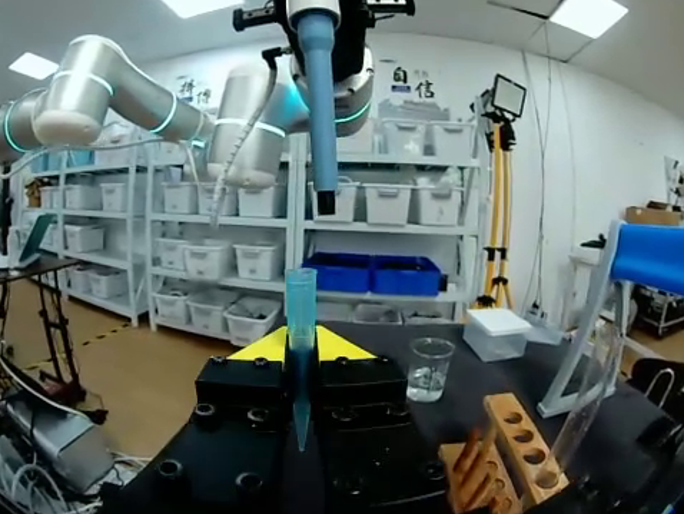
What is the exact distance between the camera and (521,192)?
7.155ft

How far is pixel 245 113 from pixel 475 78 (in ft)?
8.401

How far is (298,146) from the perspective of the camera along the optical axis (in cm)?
177.9

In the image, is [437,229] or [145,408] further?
[437,229]

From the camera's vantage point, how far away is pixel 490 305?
5.382ft

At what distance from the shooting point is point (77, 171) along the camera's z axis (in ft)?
6.656

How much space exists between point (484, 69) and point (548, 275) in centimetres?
189.3

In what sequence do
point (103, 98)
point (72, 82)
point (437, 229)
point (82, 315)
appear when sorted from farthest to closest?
point (82, 315) → point (437, 229) → point (103, 98) → point (72, 82)

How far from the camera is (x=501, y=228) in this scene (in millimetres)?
2165

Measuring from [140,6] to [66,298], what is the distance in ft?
9.711

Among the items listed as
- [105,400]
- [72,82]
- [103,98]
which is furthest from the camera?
[105,400]

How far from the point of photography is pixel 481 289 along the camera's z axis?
181.4 centimetres

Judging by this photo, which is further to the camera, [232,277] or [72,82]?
[232,277]

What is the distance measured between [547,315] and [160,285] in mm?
3412

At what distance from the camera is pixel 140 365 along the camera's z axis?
1.531 m

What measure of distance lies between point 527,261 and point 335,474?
2713 mm

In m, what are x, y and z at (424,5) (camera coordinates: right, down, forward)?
(0.710, -1.856, 1.638)

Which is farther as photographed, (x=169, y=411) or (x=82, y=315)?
(x=82, y=315)

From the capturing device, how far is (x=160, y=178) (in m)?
2.228

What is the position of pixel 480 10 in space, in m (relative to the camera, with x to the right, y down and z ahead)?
(1.175, -1.833, 1.583)

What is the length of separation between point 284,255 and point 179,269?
2.582 ft

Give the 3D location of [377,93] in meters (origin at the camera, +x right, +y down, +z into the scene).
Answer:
(0.317, -1.306, 2.189)

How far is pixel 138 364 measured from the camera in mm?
1537
